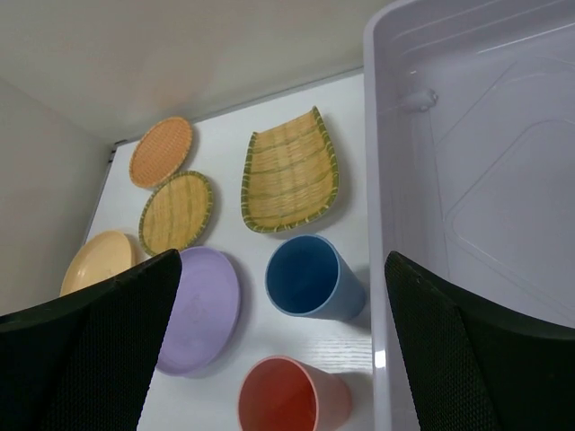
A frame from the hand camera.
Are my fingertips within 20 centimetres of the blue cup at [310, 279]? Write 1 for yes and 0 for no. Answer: 0
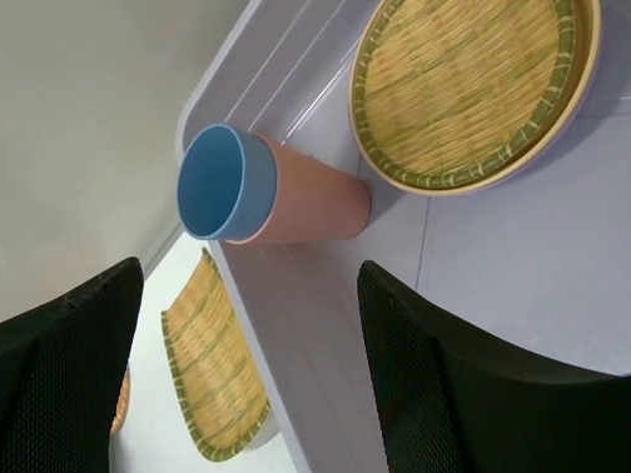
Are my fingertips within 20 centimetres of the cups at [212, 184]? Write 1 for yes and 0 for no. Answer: 0
